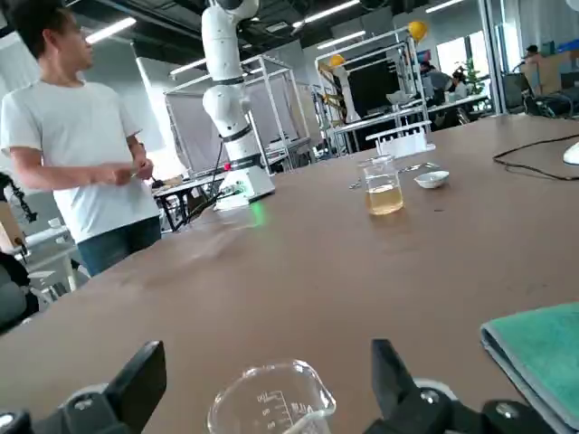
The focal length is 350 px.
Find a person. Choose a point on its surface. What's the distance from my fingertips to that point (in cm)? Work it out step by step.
Where the fingertips would meet: pixel (271, 341), depth ≈ 15.6 cm
Person: pixel (77, 145), depth ≈ 125.5 cm
Ahead = object depth - fingertip depth = 125.5 - 15.6 = 109.9 cm
Right of the fingertips ≈ -76.1 cm
Down from the fingertips ≈ -32.0 cm
Straight-line distance = sqrt(ahead^2 + right^2 + down^2) = sqrt(109.9^2 + (-76.1)^2 + (-32.0)^2) = 137.5 cm
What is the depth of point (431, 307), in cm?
33.4
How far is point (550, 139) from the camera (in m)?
0.850
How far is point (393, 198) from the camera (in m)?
0.644
